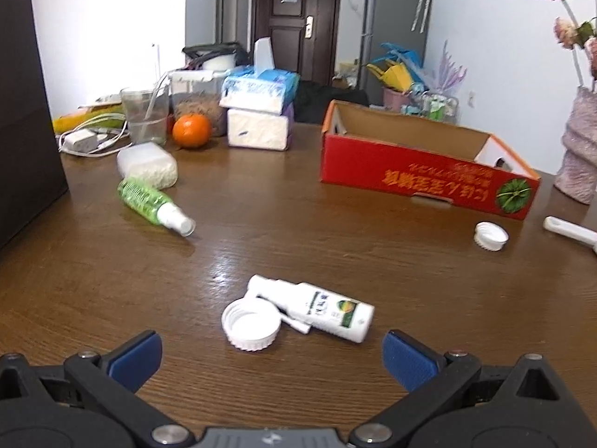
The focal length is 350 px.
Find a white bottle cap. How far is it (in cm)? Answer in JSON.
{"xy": [170, 215], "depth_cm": 33.9}
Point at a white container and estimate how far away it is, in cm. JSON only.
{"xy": [340, 316], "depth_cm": 23.7}
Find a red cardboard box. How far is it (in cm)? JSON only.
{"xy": [382, 150], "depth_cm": 41.8}
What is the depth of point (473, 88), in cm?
159.4
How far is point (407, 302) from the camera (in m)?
0.28
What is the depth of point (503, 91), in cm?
126.2
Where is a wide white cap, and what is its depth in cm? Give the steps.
Position in the image: (250, 322)
Opposite edges: (221, 319), (278, 329)
Apparent size = sqrt((278 - 221)^2 + (329 - 319)^2) = 58 px
Real size: about 4.2 cm
Distance = focal length * real size / apparent size = 350 * 4.2 / 58 = 25.3 cm
